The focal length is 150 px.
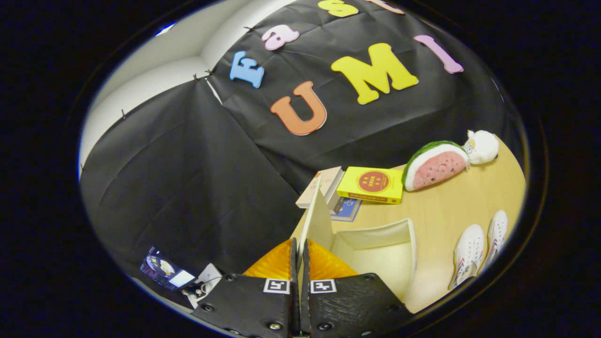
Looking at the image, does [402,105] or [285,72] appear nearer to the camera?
[402,105]

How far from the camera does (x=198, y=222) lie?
2.269 feet

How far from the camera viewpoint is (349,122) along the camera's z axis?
745 millimetres

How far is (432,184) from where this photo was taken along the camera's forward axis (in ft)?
1.412

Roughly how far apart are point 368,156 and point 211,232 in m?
1.068

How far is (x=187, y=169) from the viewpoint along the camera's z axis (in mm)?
715

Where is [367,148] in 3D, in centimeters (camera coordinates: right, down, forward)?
(34.8, -15.0, 77.8)

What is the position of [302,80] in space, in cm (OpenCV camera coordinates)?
(-1.5, -60.0, 71.0)

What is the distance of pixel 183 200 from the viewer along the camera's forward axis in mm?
665

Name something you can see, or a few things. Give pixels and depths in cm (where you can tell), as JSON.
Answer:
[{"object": "small screen", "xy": [164, 272]}, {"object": "white storage box", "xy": [380, 248], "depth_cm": 33.9}, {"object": "yellow book", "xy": [371, 183], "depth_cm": 56.2}, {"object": "beige book", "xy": [323, 185]}, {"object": "watermelon plush", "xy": [435, 164]}, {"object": "wooden table", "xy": [450, 202]}]

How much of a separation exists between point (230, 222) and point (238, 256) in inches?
10.81

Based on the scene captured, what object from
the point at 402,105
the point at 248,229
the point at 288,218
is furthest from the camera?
the point at 288,218

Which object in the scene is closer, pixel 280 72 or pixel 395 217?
pixel 395 217

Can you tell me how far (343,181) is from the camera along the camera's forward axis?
62.9cm

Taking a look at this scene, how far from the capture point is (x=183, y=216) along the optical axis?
635mm

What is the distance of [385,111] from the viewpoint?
0.621 meters

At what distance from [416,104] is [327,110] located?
49.6 centimetres

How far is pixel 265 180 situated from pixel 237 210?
1.014 feet
